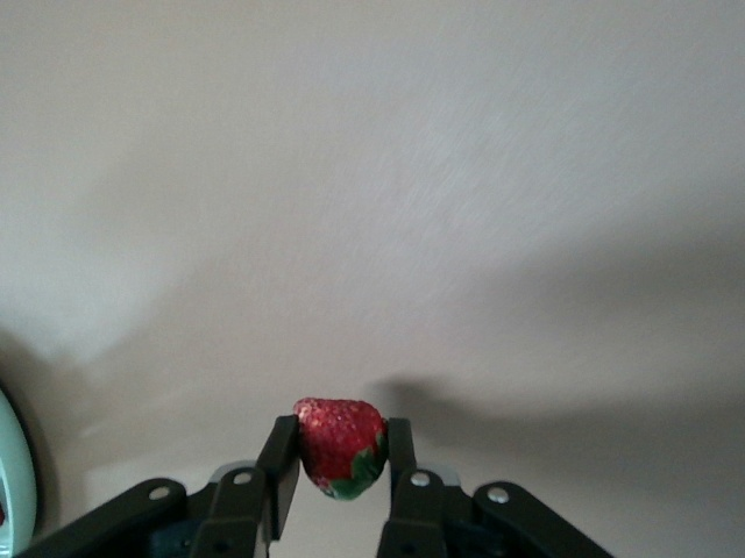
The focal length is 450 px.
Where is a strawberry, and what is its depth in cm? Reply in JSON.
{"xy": [342, 430], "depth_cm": 14.2}
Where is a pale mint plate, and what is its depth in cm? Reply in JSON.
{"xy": [21, 470], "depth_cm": 29.6}
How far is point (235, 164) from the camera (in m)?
0.217
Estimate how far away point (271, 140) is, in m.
0.206
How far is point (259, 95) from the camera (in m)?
0.206
